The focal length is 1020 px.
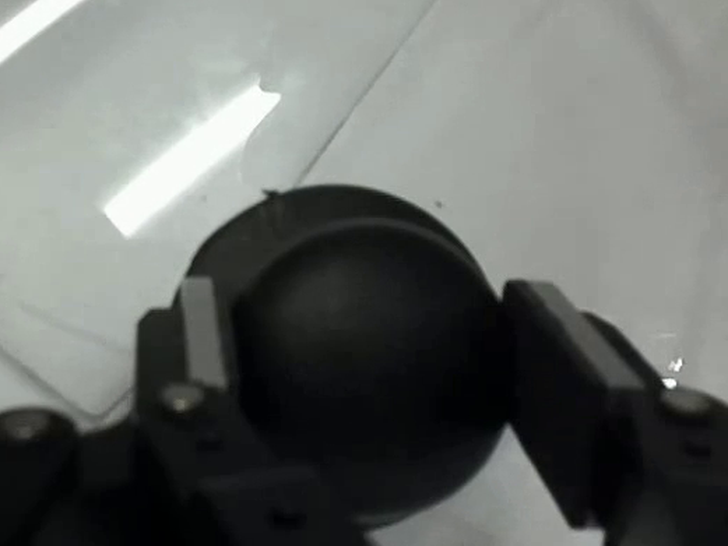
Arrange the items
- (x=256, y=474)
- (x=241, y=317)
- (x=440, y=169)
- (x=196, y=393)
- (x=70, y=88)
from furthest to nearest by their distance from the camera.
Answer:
(x=440, y=169) > (x=70, y=88) > (x=241, y=317) > (x=196, y=393) > (x=256, y=474)

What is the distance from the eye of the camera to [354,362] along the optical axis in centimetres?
16.3

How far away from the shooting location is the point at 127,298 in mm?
243

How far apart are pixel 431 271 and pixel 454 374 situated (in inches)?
0.66

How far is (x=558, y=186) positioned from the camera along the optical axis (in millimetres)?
272

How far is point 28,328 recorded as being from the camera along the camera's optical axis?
9.32 inches

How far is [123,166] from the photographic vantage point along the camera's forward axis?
0.242 metres

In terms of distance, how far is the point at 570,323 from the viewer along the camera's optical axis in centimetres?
15.9

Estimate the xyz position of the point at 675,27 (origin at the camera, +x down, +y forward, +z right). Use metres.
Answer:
(-0.063, 0.280, 0.078)

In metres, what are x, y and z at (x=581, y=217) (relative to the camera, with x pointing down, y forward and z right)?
(-0.014, 0.274, 0.054)

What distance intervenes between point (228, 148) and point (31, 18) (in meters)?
0.057

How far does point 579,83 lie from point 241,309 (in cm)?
14.3

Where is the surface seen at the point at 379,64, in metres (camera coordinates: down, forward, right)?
(-0.052, 0.258, 0.003)

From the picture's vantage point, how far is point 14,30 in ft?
0.766

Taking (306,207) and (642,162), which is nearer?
(306,207)

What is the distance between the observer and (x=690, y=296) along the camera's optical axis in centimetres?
28.3

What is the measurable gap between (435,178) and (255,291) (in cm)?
10.9

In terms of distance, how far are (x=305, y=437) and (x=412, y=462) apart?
1.8 cm

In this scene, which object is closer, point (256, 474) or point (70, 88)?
point (256, 474)

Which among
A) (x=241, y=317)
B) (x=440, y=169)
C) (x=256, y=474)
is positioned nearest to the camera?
(x=256, y=474)

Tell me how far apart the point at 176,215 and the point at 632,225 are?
0.383 feet

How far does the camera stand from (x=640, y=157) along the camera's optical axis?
0.278m
